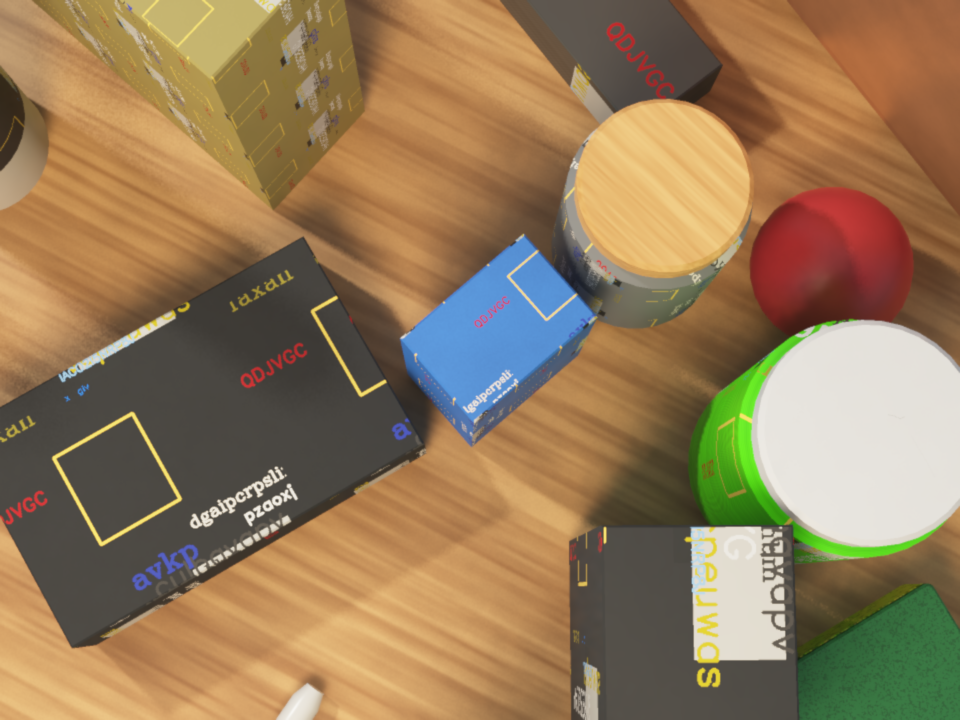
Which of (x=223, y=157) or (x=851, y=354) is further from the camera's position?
(x=223, y=157)

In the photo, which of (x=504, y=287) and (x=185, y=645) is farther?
(x=185, y=645)

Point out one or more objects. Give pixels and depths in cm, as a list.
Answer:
- box [497,340]: 59.5 cm

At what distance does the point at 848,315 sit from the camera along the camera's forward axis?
641 millimetres

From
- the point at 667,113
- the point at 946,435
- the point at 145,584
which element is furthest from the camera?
the point at 145,584

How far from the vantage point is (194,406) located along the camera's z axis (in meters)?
0.64

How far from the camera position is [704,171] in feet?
1.93

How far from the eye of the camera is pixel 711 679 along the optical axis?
0.52 metres

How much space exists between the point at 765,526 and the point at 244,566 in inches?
9.68

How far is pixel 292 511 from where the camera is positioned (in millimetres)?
638

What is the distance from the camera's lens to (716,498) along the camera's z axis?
2.066 feet

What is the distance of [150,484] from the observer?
63.8 cm

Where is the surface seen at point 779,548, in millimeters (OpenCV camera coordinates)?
(99, 62, 530)

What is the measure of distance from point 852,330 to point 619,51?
0.19 meters

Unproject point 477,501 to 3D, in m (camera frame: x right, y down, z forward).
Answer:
(-0.001, 0.060, 0.684)

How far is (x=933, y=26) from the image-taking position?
1.833ft

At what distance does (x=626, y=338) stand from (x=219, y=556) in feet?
0.65

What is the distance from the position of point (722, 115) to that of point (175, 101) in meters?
0.24
